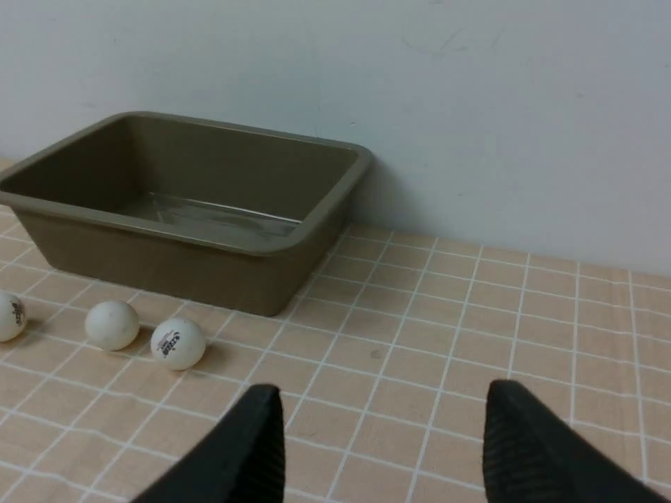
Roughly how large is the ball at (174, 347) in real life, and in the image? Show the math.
True size ≈ 3.8 cm
Endpoints: (163, 364), (193, 322)
Apparent size = √((193 − 163)² + (364 − 322)²) = 52 px
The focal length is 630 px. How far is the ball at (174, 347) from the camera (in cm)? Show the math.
Distance = focal length × true size / apparent size = 630 × 3.8 / 52 = 46.0 cm
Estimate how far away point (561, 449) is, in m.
0.089
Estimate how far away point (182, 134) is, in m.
0.692
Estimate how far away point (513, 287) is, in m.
0.609
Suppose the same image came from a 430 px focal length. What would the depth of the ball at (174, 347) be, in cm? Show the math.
Distance = focal length × true size / apparent size = 430 × 3.8 / 52 = 31.4 cm
